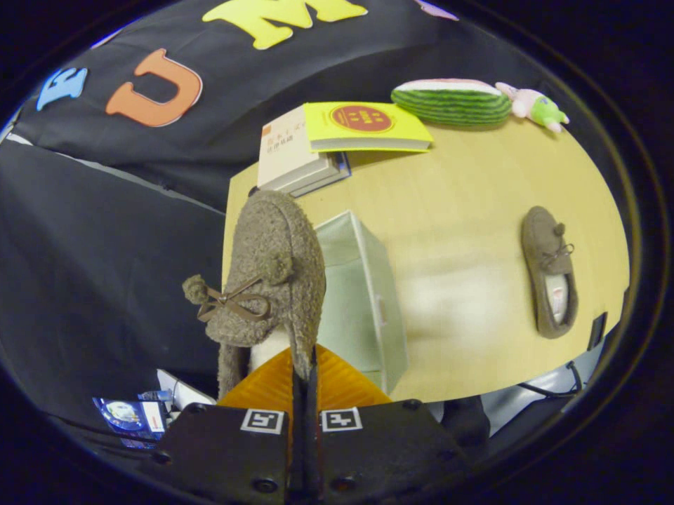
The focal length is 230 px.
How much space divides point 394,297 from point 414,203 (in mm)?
218

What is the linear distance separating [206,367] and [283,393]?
1287 mm

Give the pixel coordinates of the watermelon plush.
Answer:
(451, 102)

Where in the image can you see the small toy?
[534,106]

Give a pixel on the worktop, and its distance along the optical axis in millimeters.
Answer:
(464,196), 388 millimeters

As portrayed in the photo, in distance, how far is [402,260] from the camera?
414 millimetres

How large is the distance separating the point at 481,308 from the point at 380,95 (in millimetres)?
684

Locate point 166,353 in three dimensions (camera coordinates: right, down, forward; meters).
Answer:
(-0.819, 0.570, 0.792)

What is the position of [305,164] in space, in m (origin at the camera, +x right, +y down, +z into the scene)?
(-0.060, -0.208, 0.439)

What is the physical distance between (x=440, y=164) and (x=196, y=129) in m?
0.738

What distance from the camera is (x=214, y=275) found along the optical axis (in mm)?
1083

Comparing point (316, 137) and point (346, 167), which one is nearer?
point (316, 137)

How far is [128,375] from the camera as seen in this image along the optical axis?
1.881ft

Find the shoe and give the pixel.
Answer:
[270,273]

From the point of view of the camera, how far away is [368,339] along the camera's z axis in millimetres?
397

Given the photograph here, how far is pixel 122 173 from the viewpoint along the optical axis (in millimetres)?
621

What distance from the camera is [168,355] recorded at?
2.620ft

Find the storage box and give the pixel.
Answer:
(364, 294)

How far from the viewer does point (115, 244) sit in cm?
63.9

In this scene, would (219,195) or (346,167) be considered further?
(219,195)

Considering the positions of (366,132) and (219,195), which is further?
(219,195)

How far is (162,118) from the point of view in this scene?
460 mm
